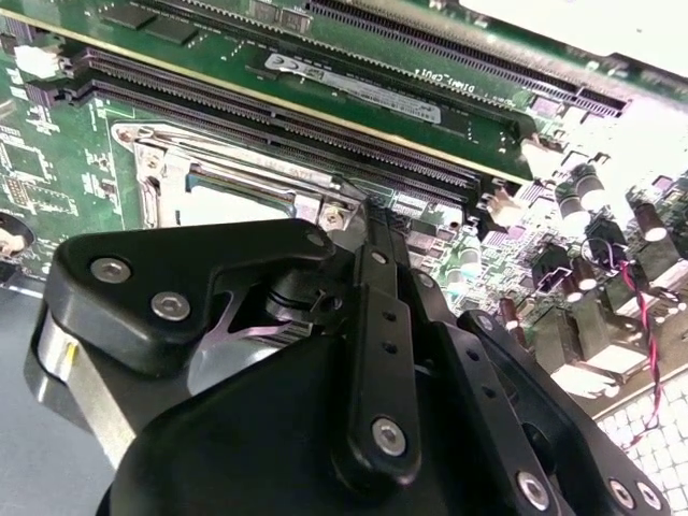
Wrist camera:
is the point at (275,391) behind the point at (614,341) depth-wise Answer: No.
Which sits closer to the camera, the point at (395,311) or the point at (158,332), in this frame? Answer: The point at (158,332).
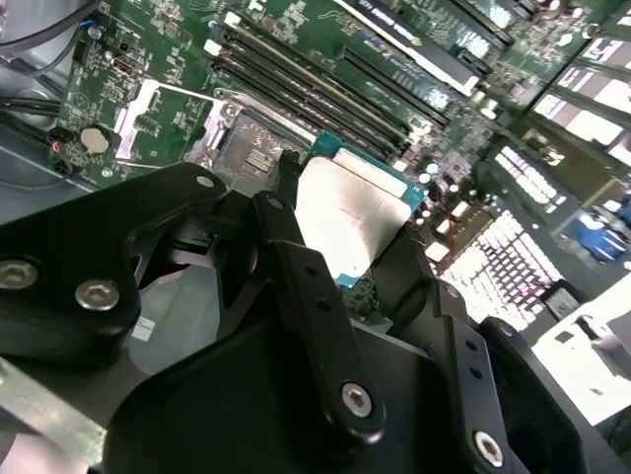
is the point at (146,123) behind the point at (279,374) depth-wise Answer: Yes.
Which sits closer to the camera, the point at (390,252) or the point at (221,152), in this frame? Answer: The point at (390,252).
